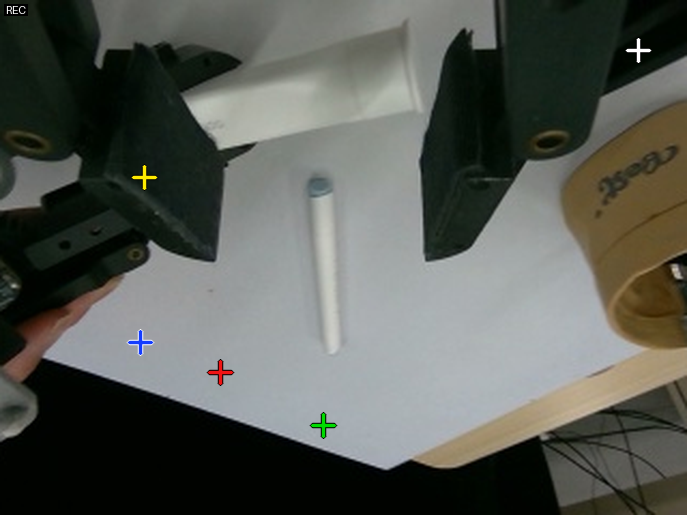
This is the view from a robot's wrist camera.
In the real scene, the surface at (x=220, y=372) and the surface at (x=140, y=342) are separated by 7 centimeters, point to point.
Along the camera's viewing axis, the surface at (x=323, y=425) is 44 centimeters out.
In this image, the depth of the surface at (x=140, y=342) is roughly 36 centimeters.
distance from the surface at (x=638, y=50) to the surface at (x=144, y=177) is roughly 7 centimeters
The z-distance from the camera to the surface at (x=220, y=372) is 38 centimeters.
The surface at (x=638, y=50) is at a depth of 6 centimeters.
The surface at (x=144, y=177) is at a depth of 7 centimeters.
